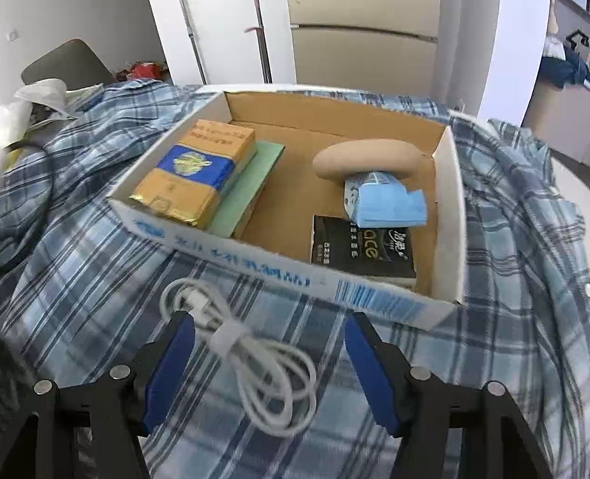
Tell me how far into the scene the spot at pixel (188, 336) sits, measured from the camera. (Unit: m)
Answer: 0.098
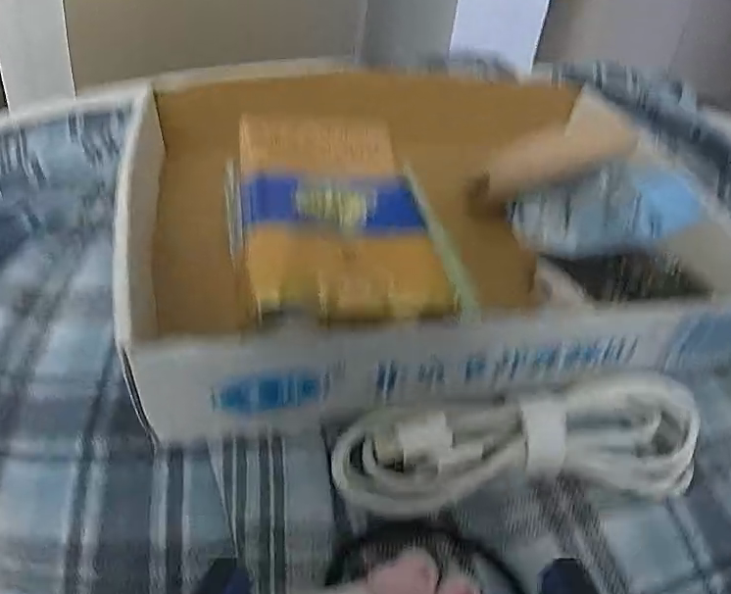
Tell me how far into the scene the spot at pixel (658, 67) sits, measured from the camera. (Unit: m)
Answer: 1.486
